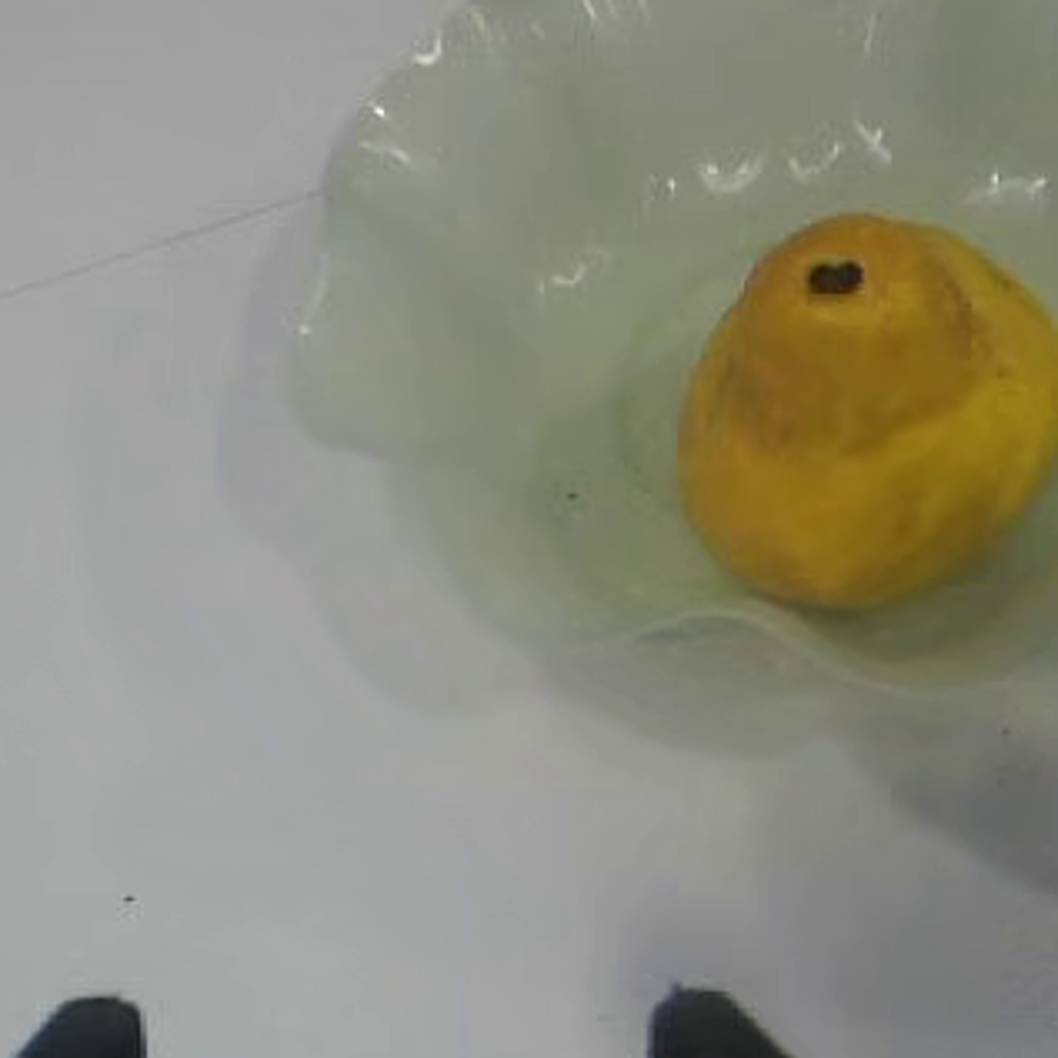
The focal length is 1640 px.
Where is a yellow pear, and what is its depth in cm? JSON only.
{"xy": [879, 412], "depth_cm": 28.8}
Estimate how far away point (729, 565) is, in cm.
32.8
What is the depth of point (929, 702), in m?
0.328
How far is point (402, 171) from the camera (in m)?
0.370
